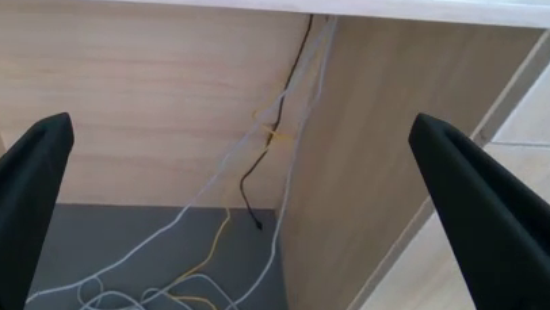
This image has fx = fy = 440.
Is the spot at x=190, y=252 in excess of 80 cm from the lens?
Yes
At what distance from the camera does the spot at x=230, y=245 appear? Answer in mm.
About 1254 mm.
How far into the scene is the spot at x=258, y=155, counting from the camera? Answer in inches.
46.4 in.
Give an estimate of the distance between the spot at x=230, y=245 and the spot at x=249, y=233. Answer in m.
~0.068 m
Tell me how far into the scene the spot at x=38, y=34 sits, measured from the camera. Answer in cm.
84.6 cm, roughly.
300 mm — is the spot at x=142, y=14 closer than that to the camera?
No
